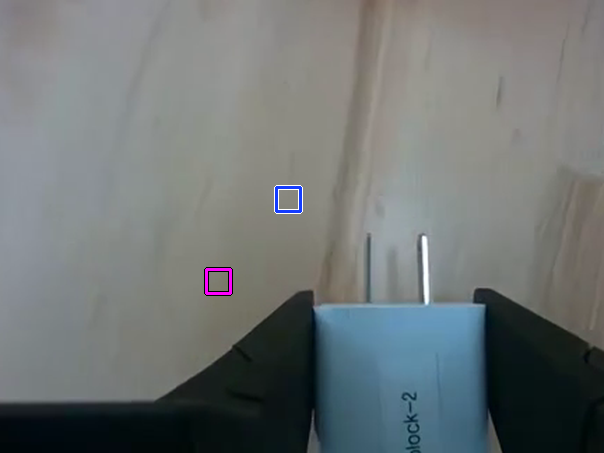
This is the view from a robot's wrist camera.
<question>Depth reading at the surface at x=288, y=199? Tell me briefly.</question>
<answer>Somewhere near 11.6 cm.</answer>
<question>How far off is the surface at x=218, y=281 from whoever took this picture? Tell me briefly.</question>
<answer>11.4 cm.</answer>
